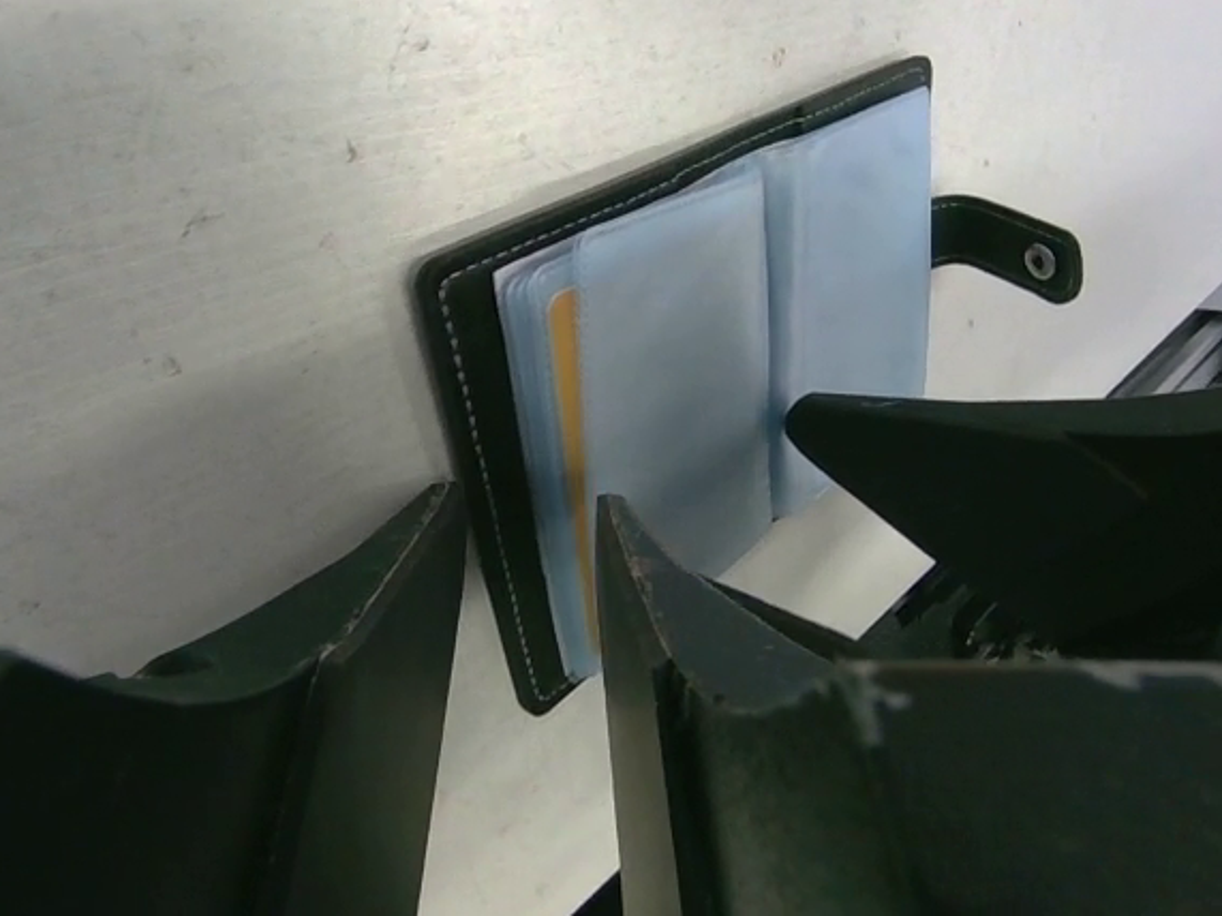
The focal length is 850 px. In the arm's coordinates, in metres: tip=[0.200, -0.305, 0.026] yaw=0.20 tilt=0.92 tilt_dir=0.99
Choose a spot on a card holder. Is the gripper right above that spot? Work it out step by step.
Card holder: pixel (538, 307)
Where the gripper would land: (501, 497)
Gap right in the picture ≈ 0.003 m
Gap up in the picture ≈ 0.035 m
Picture right, in the arm's axes = (cos(yaw), sin(yaw)) = (cos(0.20), sin(0.20)) = (0.980, 0.199)
Picture up, in the arm's axes = (-sin(yaw), cos(yaw)) = (-0.199, 0.980)
Move = gap right × picture right + gap up × picture up = 0.003 × (0.980, 0.199) + 0.035 × (-0.199, 0.980) = (-0.004, 0.035) m
New position = tip + move = (0.200, -0.305) + (-0.004, 0.035) = (0.196, -0.270) m
Distance to move = √((-0.004)² + 0.035²) = 0.035 m
Lined up (within 0.02 m)? 0.035 ≥ 0.02, so no
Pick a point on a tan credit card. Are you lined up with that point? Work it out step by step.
Tan credit card: pixel (566, 364)
Where the gripper would land: (501, 497)
Gap right in the picture ≈ 0.010 m
Gap up in the picture ≈ 0.024 m
Picture right, in the arm's axes = (cos(yaw), sin(yaw)) = (cos(0.20), sin(0.20)) = (0.980, 0.199)
Picture up, in the arm's axes = (-sin(yaw), cos(yaw)) = (-0.199, 0.980)
Move = gap right × picture right + gap up × picture up = 0.010 × (0.980, 0.199) + 0.024 × (-0.199, 0.980) = (0.005, 0.026) m
New position = tip + move = (0.200, -0.305) + (0.005, 0.026) = (0.205, -0.279) m
Distance to move = √(0.005² + 0.026²) = 0.026 m
Lined up (within 0.02 m)? 0.026 ≥ 0.02, so no
